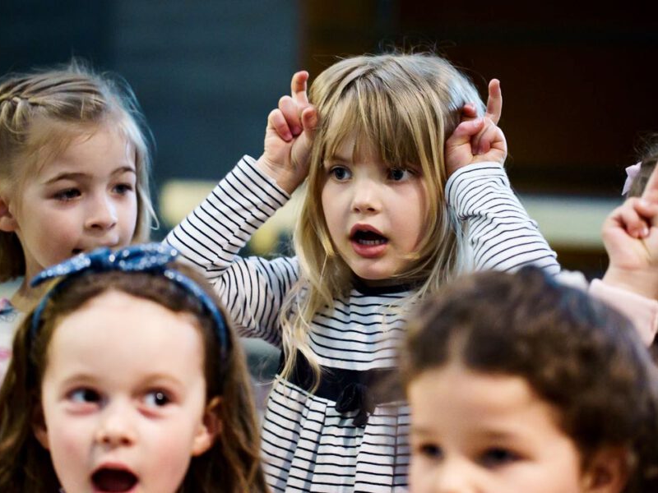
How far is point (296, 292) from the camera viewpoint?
4449 mm

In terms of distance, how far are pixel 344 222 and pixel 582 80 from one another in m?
9.59

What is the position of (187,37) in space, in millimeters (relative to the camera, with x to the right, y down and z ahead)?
(-576, -850, 9806)

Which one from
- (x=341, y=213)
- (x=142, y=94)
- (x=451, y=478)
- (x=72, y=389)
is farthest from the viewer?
(x=142, y=94)

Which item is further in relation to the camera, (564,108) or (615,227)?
(564,108)

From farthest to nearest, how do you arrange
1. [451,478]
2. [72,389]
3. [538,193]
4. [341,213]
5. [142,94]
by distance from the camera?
1. [538,193]
2. [142,94]
3. [341,213]
4. [72,389]
5. [451,478]

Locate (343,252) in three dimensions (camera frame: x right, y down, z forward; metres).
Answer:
(0.03, 0.01, 4.31)

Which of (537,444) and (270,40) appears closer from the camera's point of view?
(537,444)

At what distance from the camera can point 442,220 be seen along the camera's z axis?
14.3 ft

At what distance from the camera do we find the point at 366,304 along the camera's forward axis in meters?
4.33

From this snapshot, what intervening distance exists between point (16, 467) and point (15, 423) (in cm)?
7

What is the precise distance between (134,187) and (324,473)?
1011 mm

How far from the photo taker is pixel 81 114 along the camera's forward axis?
4.79 m

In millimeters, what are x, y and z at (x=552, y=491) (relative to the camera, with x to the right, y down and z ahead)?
(250, 274, 2697)

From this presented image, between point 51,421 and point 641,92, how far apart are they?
10798mm

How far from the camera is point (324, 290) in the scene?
4371 mm

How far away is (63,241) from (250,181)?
41 cm

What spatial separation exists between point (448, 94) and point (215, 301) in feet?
3.67

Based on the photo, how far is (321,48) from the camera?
474 inches

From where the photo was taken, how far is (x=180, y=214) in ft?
32.7

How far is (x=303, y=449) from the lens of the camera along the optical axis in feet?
13.7

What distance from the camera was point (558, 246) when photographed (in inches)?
444

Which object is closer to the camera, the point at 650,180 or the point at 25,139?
the point at 650,180
